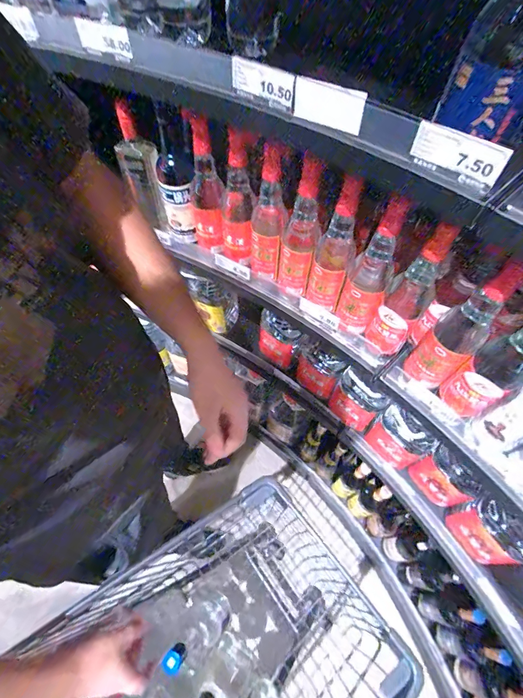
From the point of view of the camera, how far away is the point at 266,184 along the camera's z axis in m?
0.564

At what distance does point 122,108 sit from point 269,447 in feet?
3.584

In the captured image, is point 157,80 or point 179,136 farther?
point 179,136

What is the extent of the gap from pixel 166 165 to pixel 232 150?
0.164 meters

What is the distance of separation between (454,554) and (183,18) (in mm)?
1115

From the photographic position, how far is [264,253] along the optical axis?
644 millimetres

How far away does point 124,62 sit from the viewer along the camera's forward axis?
1.594ft

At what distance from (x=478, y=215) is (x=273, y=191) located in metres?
0.324

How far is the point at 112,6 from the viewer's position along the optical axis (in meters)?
0.514

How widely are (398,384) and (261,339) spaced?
0.410 metres

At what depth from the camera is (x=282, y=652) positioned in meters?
0.961

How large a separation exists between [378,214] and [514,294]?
20.1 cm

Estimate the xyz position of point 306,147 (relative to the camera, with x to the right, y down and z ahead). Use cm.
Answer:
(6.1, -27.1, 45.1)

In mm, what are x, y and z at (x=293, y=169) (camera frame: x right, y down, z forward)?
(49, -270, 503)

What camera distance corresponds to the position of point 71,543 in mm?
441

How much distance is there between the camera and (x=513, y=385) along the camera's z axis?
0.461 meters

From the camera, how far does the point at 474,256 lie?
0.409m

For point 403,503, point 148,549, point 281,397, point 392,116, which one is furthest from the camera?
point 281,397

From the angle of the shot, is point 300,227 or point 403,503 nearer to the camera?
point 300,227

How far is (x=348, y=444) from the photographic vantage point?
35.72 inches

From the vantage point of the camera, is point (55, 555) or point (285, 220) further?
point (285, 220)

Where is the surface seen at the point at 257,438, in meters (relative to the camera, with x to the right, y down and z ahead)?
(-0.017, 0.344, 1.287)

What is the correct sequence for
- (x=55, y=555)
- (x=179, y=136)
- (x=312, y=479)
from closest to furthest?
(x=55, y=555)
(x=179, y=136)
(x=312, y=479)
